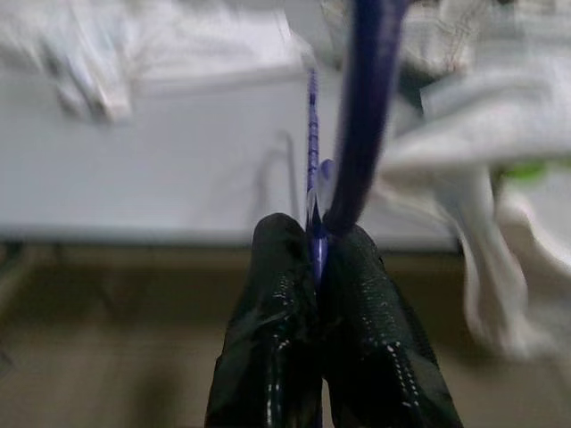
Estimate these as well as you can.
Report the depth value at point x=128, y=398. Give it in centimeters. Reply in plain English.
The depth of point x=128, y=398 is 81.8 centimeters.
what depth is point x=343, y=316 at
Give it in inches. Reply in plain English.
From where the picture was taken, point x=343, y=316 is about 2.4 inches away.
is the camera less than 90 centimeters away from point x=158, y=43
Yep.
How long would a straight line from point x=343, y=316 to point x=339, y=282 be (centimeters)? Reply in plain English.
The distance from point x=343, y=316 to point x=339, y=282 is 0.7 centimeters.
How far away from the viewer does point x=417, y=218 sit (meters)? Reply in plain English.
Point x=417, y=218 lies at roughly 0.251 meters from the camera.
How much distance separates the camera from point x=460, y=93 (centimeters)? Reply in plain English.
The depth of point x=460, y=93 is 27.6 centimeters.
